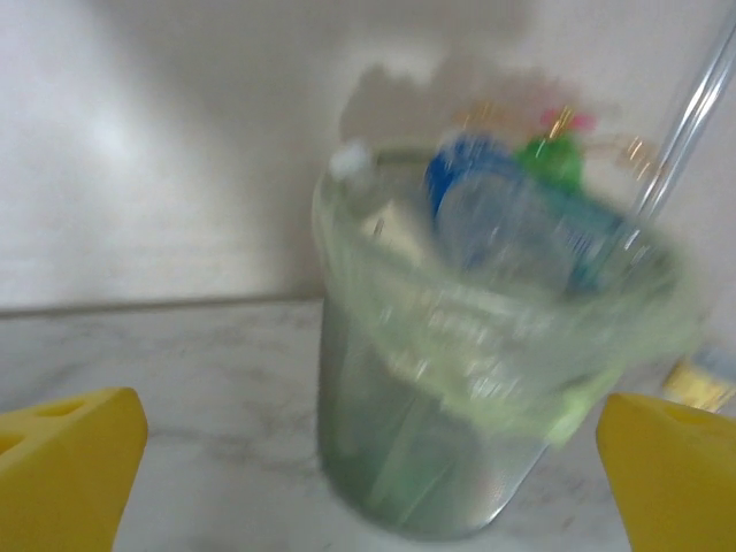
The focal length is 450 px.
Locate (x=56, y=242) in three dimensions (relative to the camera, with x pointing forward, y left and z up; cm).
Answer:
(54.4, 37.8, 3.9)

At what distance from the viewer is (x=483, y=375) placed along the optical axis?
0.891 ft

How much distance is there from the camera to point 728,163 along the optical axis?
2.356ft

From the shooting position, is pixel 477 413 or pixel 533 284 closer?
pixel 533 284

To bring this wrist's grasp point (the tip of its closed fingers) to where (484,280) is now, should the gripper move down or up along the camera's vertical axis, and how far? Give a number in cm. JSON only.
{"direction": "up", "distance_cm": 2.6}

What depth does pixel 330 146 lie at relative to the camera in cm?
58.7

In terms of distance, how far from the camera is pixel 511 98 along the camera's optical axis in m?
0.633

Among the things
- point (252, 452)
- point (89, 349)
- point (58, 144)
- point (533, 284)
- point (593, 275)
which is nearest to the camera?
point (533, 284)

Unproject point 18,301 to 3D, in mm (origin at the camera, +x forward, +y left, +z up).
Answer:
(569, 444, -36)

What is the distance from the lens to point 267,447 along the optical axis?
456 mm

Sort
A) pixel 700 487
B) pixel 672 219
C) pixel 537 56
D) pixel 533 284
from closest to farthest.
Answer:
pixel 700 487, pixel 533 284, pixel 537 56, pixel 672 219

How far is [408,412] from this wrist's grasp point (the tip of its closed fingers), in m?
0.261

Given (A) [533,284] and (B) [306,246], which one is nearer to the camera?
(A) [533,284]

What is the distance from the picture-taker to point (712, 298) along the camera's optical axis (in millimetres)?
751

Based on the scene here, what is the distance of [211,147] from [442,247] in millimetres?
386

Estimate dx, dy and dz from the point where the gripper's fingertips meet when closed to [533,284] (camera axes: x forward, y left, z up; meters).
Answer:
(0.148, -0.089, 0.024)

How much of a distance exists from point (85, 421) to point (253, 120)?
51.4 centimetres

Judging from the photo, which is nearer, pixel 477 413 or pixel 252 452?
pixel 477 413

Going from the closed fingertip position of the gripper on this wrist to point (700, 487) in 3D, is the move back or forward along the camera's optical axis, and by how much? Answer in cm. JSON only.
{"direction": "back", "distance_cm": 2.9}

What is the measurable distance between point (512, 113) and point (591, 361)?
1.559 feet

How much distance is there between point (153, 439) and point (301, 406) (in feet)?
0.505

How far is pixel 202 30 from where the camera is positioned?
1.549ft

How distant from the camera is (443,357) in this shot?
0.896ft

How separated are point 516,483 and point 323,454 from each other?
7.41 inches

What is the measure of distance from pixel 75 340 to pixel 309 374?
0.286m

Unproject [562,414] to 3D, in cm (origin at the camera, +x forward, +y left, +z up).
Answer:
(30.0, -13.2, -9.4)

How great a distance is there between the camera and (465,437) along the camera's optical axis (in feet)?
1.115
